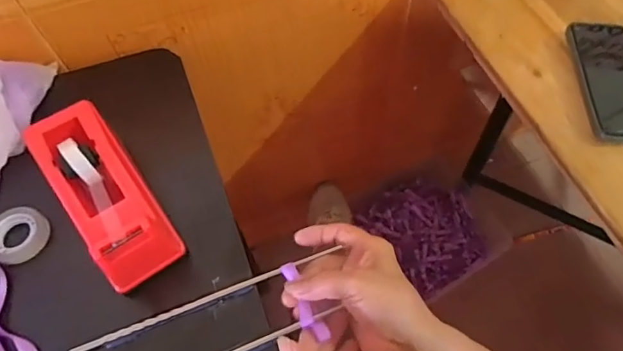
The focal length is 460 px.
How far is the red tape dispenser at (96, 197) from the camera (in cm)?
38.7
